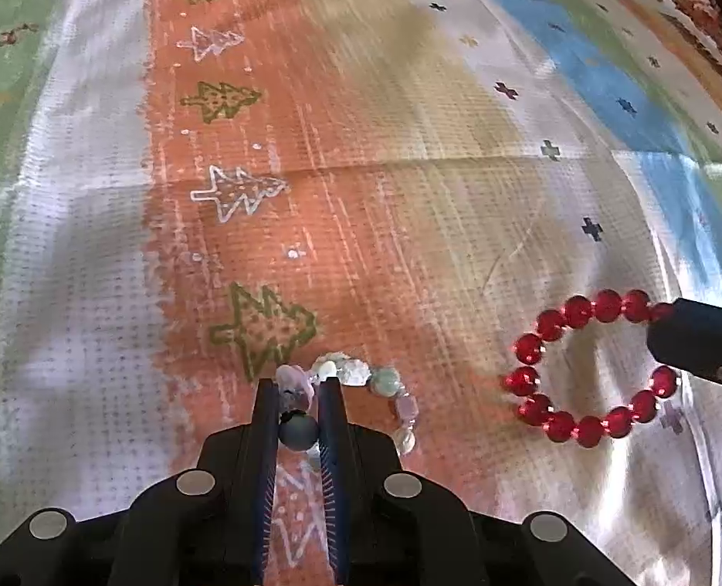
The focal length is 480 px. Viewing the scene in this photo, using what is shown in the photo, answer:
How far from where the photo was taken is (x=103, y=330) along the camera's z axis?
15.7 cm

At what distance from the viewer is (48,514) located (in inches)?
2.39

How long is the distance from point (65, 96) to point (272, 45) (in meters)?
0.132

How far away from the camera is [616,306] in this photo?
16.6 centimetres

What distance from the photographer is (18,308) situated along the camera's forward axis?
0.150 metres

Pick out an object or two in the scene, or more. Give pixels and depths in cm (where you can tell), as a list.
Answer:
- pastel stone bracelet [367, 381]
- striped cloth [104, 249]: 17.3 cm

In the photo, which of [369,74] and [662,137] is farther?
[662,137]

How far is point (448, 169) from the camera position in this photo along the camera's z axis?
0.243 m

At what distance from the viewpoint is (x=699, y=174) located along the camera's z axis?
0.333 metres

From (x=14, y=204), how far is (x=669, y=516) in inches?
13.47

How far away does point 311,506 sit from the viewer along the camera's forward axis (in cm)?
15.0

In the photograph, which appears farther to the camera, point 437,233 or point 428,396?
point 437,233

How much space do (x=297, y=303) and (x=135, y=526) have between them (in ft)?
0.422

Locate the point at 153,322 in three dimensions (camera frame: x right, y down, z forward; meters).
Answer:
(-0.077, 0.011, 0.165)

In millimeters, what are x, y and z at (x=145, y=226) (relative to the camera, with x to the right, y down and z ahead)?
(-90, -28, 184)

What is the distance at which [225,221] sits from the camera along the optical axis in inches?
7.71

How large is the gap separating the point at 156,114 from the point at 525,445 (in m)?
0.236

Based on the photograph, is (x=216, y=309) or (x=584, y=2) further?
(x=584, y=2)
